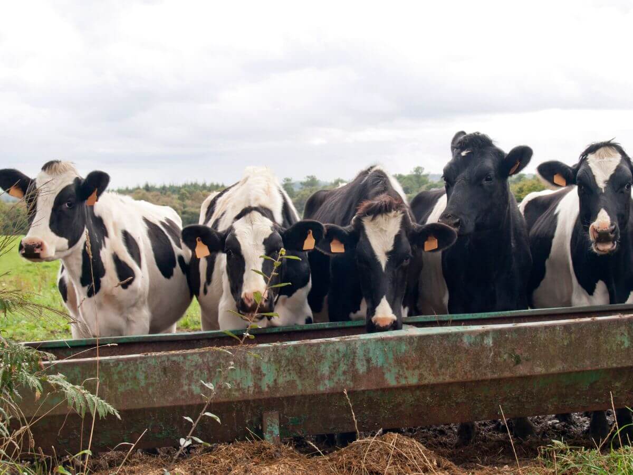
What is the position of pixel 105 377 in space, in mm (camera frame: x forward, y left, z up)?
(3322, 1044, -692)

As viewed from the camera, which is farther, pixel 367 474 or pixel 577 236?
pixel 577 236

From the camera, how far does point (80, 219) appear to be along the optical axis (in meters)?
5.87

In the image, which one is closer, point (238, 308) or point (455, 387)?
point (455, 387)

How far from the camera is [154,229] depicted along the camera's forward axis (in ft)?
23.4

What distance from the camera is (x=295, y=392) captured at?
11.3 feet

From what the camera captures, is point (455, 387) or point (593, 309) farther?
point (593, 309)

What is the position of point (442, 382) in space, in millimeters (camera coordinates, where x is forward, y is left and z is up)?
(3562, -667, -767)

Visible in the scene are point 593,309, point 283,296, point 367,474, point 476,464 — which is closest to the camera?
point 367,474

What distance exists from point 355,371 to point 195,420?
87 cm

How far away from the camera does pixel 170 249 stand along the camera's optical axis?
7.12m

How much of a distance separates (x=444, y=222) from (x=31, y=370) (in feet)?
11.7

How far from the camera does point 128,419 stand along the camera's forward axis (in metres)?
3.43

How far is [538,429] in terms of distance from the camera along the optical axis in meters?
5.13

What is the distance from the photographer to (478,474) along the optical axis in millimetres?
3416

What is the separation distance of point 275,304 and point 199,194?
42.9 ft

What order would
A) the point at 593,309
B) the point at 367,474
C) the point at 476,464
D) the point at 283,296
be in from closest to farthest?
the point at 367,474, the point at 476,464, the point at 593,309, the point at 283,296

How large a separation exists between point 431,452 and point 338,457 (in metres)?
0.48

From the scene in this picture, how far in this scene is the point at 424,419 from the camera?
146 inches

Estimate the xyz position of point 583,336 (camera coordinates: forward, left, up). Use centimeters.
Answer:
(369, -146, -55)

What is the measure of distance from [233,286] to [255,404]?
2.09 m

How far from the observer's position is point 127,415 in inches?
135

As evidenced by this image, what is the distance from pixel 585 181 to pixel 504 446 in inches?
96.1
